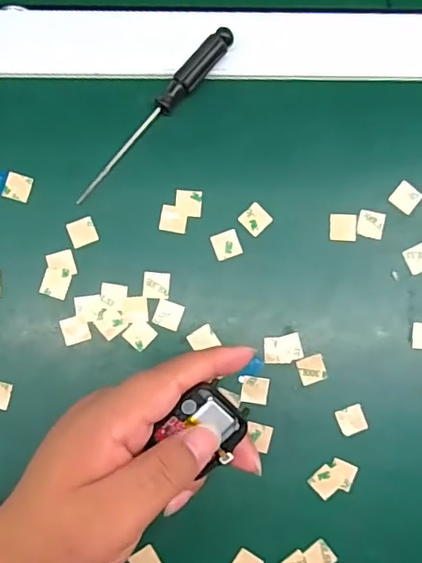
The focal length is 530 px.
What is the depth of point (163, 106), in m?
0.308
